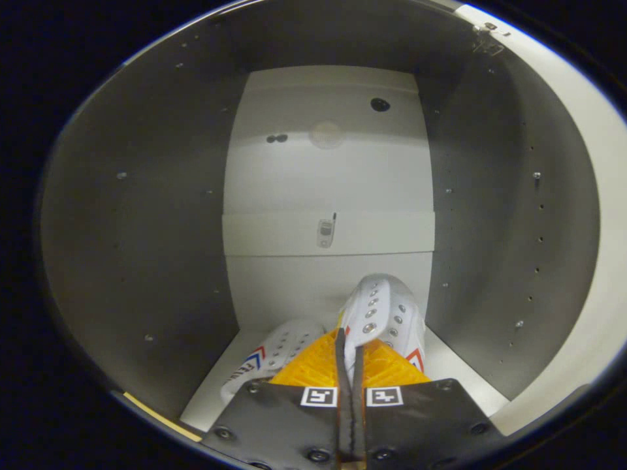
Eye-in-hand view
### Say the depth of pixel (515,340).
a. 2.2 in
b. 1.2 in
c. 4.1 in
c

### camera to pixel (229,108) distance pls
a. 11.1 in
b. 5.7 in
a

### How far is pixel (287,162) from where the picture was taken?
a. 23.1 in
b. 12.4 in
c. 3.6 in
d. 6.7 in
b

### Tell me if pixel (171,281) is nearer to the camera than 4.4 in.
a. Yes
b. No
b

### What depth would a depth sensor at the camera report for pixel (486,350)?
a. 3.4 in
b. 9.4 in
c. 5.7 in
c

